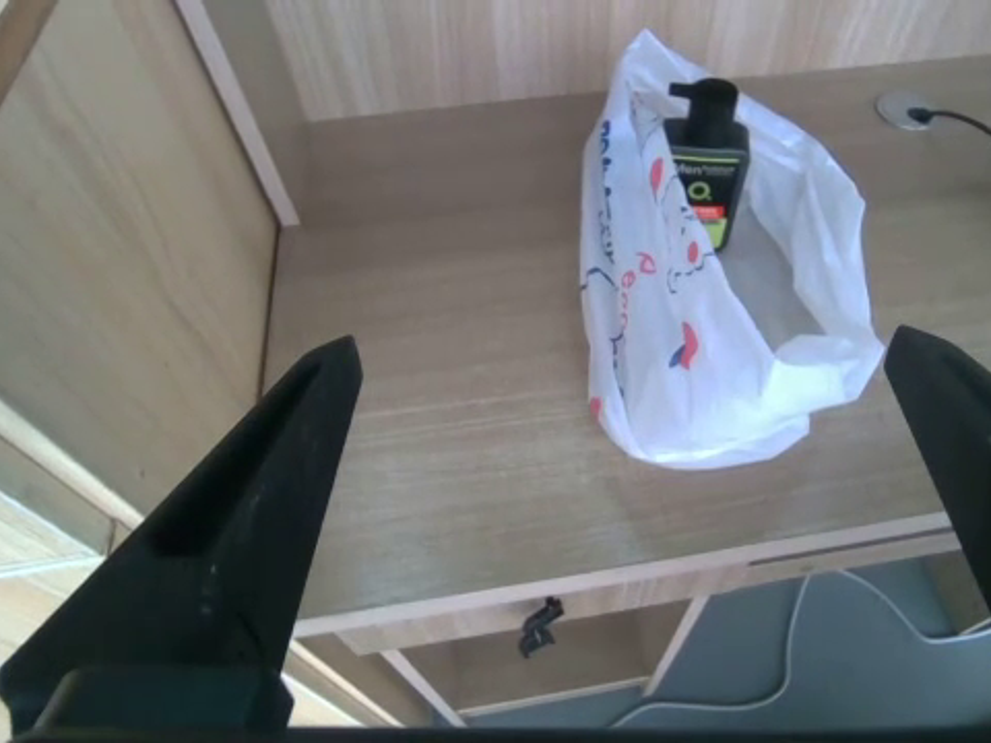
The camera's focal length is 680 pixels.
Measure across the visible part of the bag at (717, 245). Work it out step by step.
Physical size ≈ 20.1 cm
Endpoints: (580, 257), (860, 234)
Size in pixels = √((860 − 580)² + (257 − 234)²) = 281 px
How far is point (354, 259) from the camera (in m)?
0.533
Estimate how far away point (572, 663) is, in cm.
88.1
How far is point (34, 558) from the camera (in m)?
0.277
